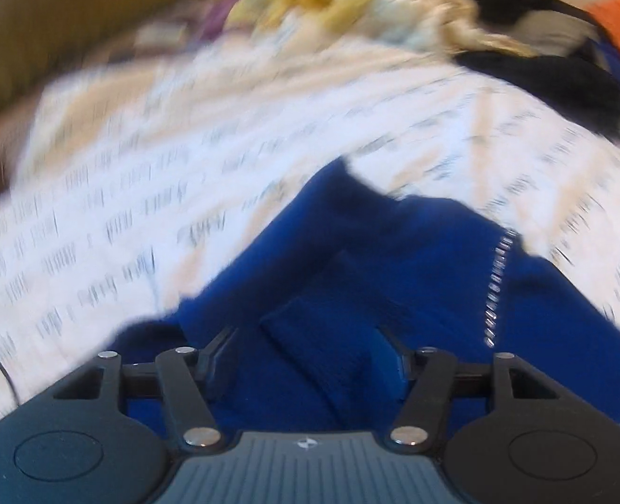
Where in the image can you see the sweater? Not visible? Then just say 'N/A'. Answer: x=406, y=264
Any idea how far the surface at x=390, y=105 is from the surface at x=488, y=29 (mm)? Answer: ~409 millimeters
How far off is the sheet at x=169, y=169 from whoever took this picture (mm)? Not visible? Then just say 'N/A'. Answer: ~329 millimeters
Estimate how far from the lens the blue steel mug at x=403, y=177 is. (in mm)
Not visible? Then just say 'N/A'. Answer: N/A
